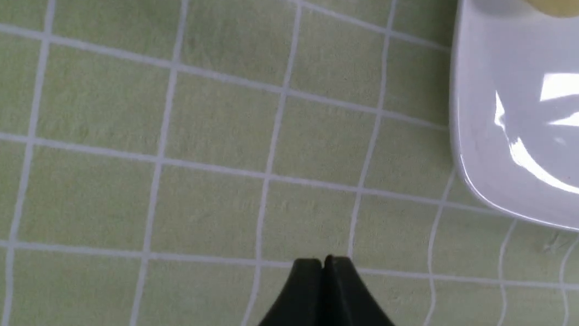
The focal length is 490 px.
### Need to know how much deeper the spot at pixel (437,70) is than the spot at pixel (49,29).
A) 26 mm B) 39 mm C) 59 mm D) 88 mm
C

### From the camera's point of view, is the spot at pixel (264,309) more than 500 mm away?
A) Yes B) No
B

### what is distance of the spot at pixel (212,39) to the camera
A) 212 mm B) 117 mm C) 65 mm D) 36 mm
A

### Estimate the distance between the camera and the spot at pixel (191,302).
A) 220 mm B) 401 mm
A

